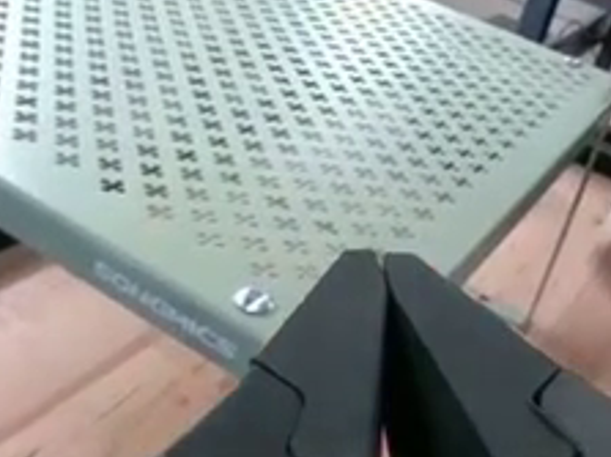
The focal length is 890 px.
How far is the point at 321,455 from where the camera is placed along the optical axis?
2.43 inches

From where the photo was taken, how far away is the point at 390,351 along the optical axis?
3.41 inches

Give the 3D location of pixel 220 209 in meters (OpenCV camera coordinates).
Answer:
(-0.022, -0.005, 0.230)

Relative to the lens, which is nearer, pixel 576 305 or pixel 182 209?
pixel 182 209

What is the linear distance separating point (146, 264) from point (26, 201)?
3.6 cm

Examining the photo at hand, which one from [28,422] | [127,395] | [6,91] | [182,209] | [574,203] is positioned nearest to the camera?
[182,209]

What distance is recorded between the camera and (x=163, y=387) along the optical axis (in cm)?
38.8

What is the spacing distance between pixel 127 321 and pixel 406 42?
182 mm

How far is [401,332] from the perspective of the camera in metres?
0.088

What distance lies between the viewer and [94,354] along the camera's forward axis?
39.6cm

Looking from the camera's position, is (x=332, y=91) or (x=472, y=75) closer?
(x=332, y=91)

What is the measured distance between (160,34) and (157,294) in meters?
0.155

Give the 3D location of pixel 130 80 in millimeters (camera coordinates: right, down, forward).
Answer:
(-57, -48, 286)

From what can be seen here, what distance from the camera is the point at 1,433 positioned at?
345mm

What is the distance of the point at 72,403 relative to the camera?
36.8 cm

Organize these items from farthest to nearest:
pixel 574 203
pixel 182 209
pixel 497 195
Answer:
pixel 574 203, pixel 497 195, pixel 182 209

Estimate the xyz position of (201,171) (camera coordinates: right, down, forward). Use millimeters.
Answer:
(-29, -16, 245)

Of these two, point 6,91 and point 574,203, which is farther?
point 574,203

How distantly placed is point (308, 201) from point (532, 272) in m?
0.336

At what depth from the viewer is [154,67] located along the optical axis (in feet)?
0.985

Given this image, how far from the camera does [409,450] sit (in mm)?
87

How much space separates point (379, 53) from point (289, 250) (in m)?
0.172

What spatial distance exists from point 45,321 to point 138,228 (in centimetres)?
21.1
